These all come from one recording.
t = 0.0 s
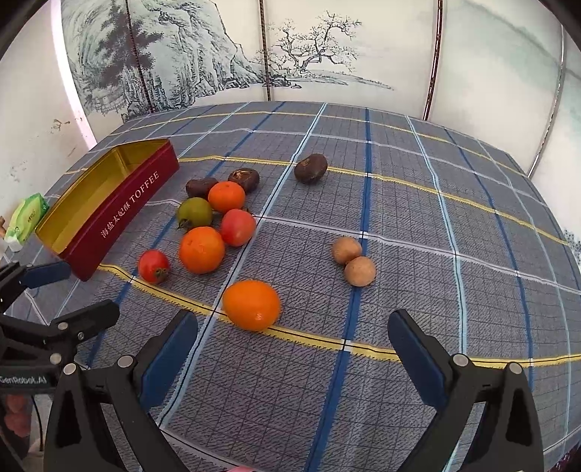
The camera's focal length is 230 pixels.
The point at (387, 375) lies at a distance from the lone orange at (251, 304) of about 10.8 cm.
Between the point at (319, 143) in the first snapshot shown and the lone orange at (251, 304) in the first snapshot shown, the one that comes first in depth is the lone orange at (251, 304) in the first snapshot shown.
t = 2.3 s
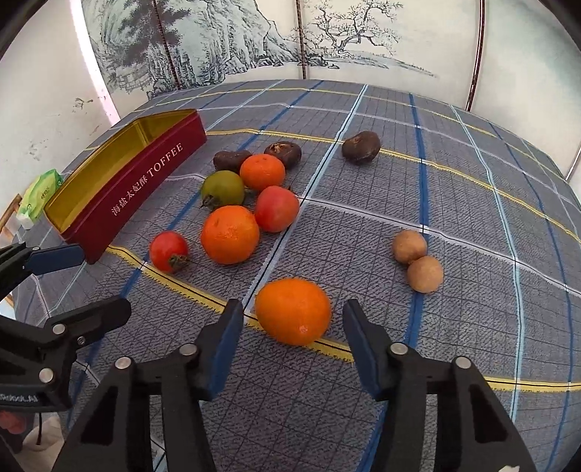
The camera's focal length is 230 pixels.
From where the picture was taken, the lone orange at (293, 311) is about 10.6 cm away.
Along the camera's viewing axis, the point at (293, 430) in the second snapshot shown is 9.1 cm out.
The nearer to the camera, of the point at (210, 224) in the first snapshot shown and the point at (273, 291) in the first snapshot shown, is the point at (273, 291) in the first snapshot shown.
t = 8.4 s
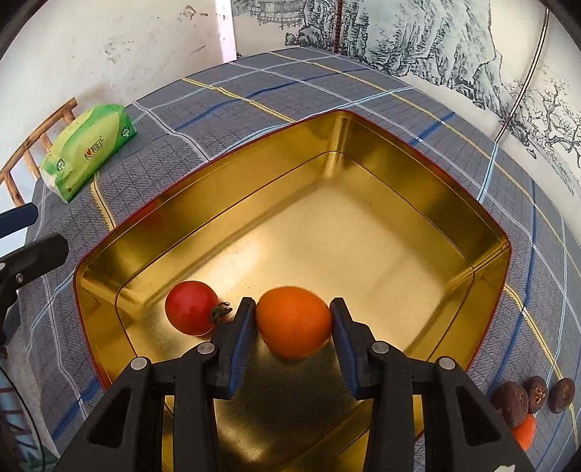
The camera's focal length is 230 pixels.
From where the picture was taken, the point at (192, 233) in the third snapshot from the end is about 18.3 cm away.
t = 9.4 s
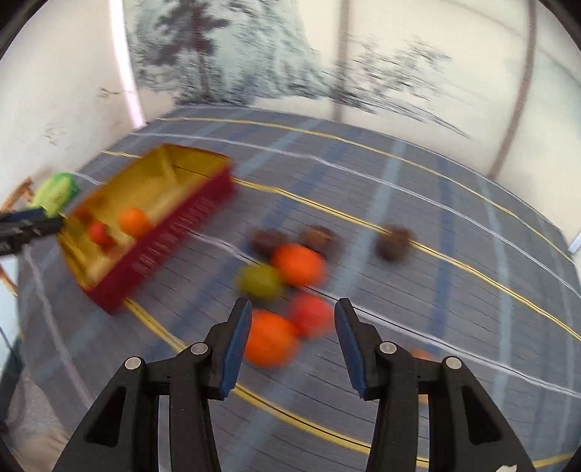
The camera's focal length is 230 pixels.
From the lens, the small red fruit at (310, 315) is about 16.4 cm away.
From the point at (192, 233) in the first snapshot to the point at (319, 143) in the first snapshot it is 25.6 cm.
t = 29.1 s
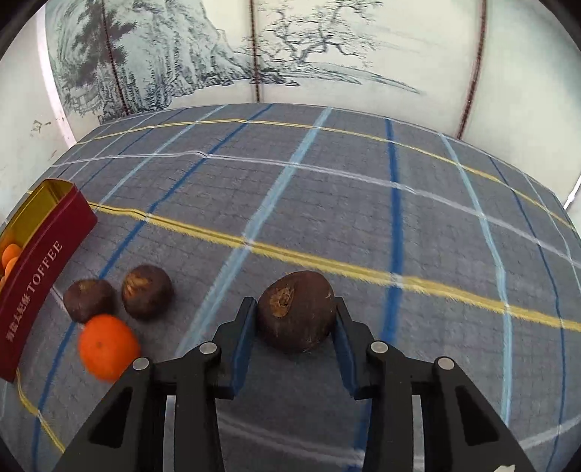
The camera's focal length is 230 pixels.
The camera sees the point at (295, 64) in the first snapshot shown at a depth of 54.4 cm.
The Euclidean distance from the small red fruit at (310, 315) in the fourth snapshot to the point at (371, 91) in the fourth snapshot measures 60.7 cm.
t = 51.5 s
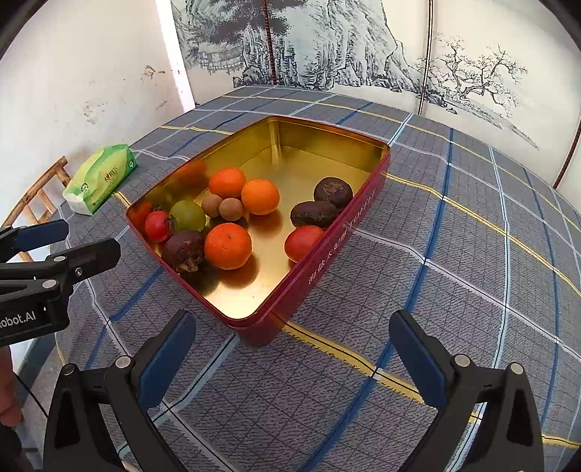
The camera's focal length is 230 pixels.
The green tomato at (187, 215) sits 19.7 cm from the camera.
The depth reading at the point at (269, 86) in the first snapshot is 61.7 cm.
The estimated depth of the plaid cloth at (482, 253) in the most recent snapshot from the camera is 18.1 cm.
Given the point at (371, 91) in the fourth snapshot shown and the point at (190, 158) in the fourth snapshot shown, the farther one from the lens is the point at (371, 91) in the fourth snapshot shown.
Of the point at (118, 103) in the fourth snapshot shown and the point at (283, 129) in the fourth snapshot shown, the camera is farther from the point at (118, 103) in the fourth snapshot shown.
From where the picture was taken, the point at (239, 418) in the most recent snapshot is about 11.2 cm away.
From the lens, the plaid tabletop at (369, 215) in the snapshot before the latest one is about 17.6 cm away.
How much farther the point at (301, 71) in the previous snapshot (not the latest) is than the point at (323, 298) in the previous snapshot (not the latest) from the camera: 32.4 cm.
